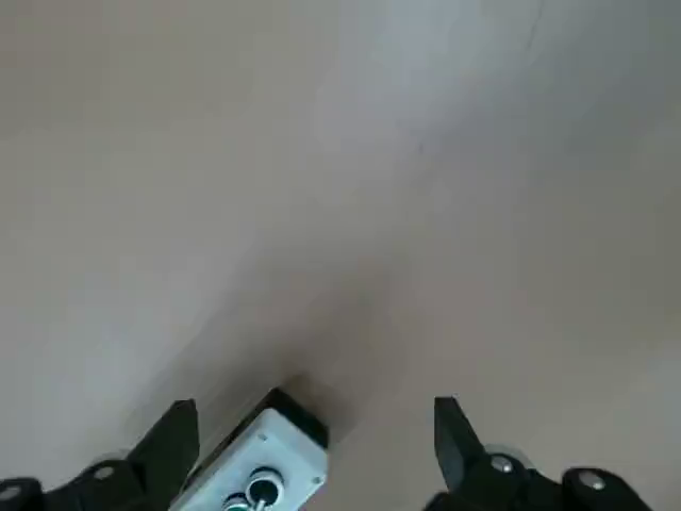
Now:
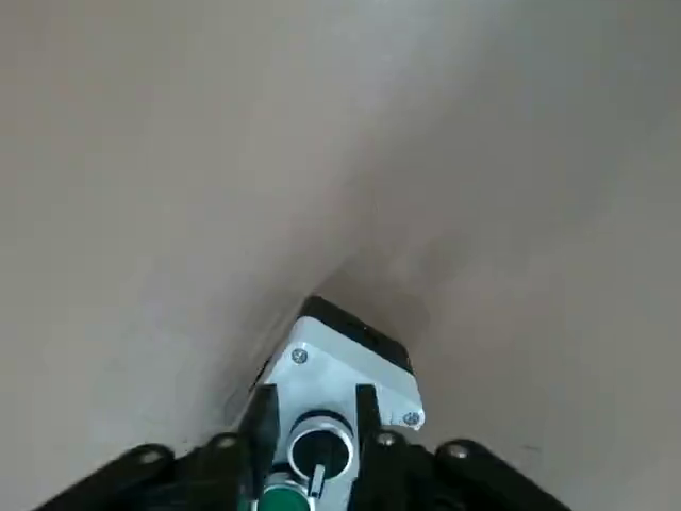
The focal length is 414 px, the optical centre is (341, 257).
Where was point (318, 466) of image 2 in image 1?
[261, 500]
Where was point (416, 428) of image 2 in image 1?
[319, 486]
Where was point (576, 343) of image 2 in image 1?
[432, 444]
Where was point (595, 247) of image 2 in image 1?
[451, 391]
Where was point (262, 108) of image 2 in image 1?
[268, 277]
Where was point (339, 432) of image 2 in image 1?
[276, 482]
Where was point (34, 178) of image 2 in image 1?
[120, 288]
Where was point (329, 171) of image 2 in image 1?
[300, 320]
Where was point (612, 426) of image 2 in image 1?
hidden
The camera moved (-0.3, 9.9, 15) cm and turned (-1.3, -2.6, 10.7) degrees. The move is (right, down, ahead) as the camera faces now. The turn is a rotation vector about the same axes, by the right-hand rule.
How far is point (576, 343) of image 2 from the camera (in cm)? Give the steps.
Same point in image 1: (432, 444)
Lens distortion: small
Without the rotation = (432, 444) rotated by (1.3, 2.6, -10.7) degrees = (483, 413)
Parallax in x = 483 - 576 = -93 px
Pixels from centre = 483 - 341 = 142 px
Depth = (focal length * move right - pixels from centre * move ahead) / parallax = (414 * (-0.3) - 142 * 15) / (-93) = (-124.2 - 2130) / (-93) = -2254.2 / (-93) = 24.2 cm
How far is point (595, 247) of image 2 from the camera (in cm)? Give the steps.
Same point in image 1: (451, 391)
Lens distortion: small
Without the rotation = (451, 391) rotated by (1.3, 2.6, -10.7) degrees = (493, 358)
Parallax in y = 358 - 247 = 111 px
Pixels from centre = 358 - 257 = 101 px
Depth = (focal length * move down - pixels from centre * move ahead) / parallax = (414 * 9.9 - 101 * 15) / 111 = (4098.6 - 1515) / 111 = 2583.6 / 111 = 23.3 cm
